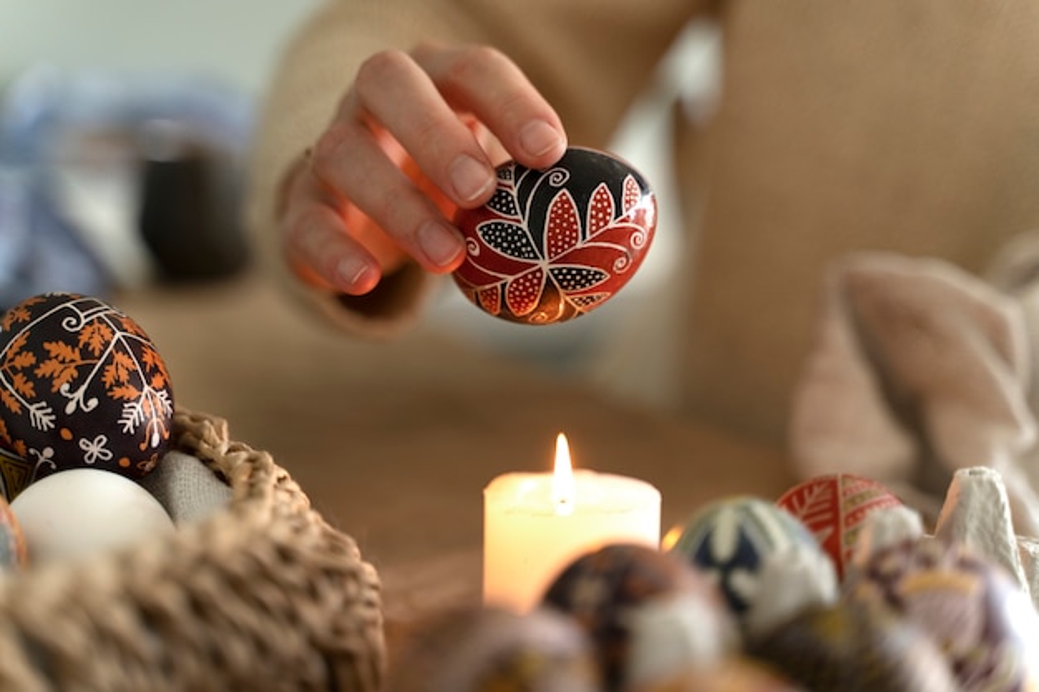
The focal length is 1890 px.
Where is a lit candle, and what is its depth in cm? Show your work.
Pixel: (556, 525)
Opposite edges: (483, 560), (648, 483)
Size in pixels = √((648 - 483)² + (560 - 483)²) = 182 px
Real size ≈ 5.6 cm
Depth = focal length · real size / size in pixels = 1890 · 5.6 / 182 = 58.2 cm
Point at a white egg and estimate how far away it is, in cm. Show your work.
Pixel: (87, 515)
Opposite edges: (19, 518), (165, 510)
Size in pixels = √((165 - 19)² + (518 - 510)²) = 146 px
Real size ≈ 4.2 cm
Depth = focal length · real size / size in pixels = 1890 · 4.2 / 146 = 54.4 cm
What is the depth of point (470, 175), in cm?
61.3
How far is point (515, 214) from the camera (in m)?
0.60
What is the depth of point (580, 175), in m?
0.60
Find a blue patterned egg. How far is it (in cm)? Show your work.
Pixel: (739, 543)
Opposite edges: (671, 551), (810, 531)
Size in pixels = √((810 - 671)² + (551 - 531)²) = 140 px
Real size ≈ 3.7 cm
Depth = focal length · real size / size in pixels = 1890 · 3.7 / 140 = 50.0 cm
